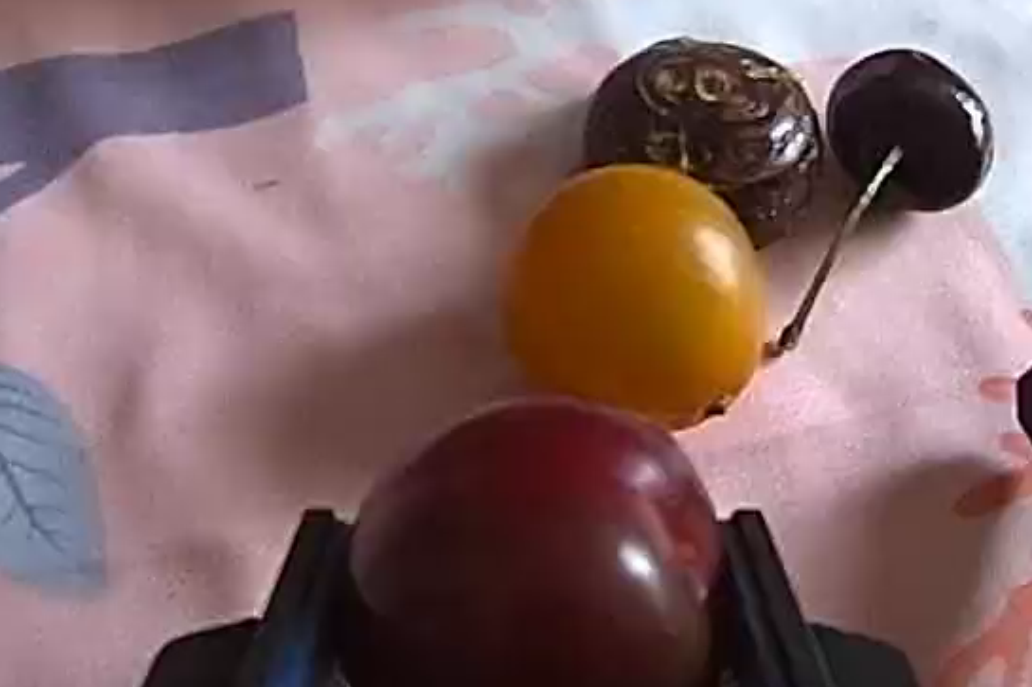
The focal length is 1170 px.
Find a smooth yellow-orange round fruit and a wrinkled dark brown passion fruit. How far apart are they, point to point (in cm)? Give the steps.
Smooth yellow-orange round fruit: pixel (637, 296), depth: about 15.2 cm
Wrinkled dark brown passion fruit: pixel (709, 135), depth: about 18.1 cm
Difference across the image: about 2.8 cm
Depth difference = 18.1 - 15.2 = 2.9 cm
Straight-line distance = sqrt(difference across the image^2 + depth difference^2) = sqrt(2.8^2 + 2.9^2) = 4.0 cm
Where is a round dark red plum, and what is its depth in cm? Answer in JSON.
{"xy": [533, 598], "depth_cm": 9.8}
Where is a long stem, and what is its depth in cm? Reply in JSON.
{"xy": [830, 258], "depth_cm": 18.7}
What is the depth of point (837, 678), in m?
0.091
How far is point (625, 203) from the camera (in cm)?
15.8
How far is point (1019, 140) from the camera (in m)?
0.216
